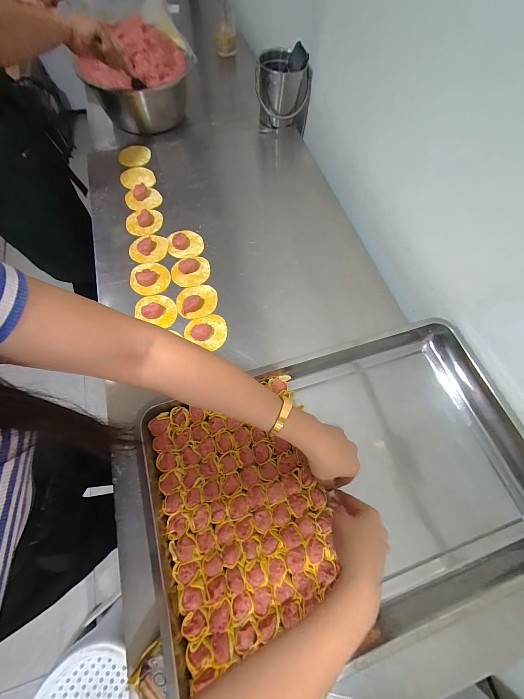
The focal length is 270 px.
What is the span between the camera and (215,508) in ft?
1.277

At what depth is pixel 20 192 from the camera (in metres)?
0.649

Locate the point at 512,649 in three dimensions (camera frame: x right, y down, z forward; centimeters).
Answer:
(33.6, 40.2, 35.8)

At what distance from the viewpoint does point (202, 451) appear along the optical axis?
0.413 metres

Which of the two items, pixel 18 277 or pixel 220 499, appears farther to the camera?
pixel 220 499

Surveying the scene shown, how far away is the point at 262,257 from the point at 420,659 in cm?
71.0

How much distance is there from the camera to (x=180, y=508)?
388 millimetres

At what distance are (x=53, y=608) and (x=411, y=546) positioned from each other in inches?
50.46

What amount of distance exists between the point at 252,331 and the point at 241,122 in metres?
0.633

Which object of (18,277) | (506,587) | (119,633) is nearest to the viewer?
(18,277)

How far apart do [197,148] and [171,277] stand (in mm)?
489

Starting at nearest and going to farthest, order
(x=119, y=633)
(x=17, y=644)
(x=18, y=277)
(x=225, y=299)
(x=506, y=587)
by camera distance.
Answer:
(x=18, y=277) < (x=506, y=587) < (x=225, y=299) < (x=119, y=633) < (x=17, y=644)

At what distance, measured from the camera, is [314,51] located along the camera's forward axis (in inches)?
25.74

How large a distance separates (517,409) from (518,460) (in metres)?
0.087

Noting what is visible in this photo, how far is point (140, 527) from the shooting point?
15.89 inches

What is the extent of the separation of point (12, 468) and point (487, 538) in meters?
0.603

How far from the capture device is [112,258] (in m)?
0.593

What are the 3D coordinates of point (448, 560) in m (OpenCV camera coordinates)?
(0.276, 0.313, 0.395)

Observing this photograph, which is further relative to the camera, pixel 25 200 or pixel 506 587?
pixel 25 200

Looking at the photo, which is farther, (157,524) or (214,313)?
(214,313)

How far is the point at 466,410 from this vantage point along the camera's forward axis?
49.5 cm

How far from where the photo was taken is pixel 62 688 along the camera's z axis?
57.0 centimetres

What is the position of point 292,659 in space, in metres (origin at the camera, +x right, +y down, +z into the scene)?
(0.025, 0.254, 0.219)
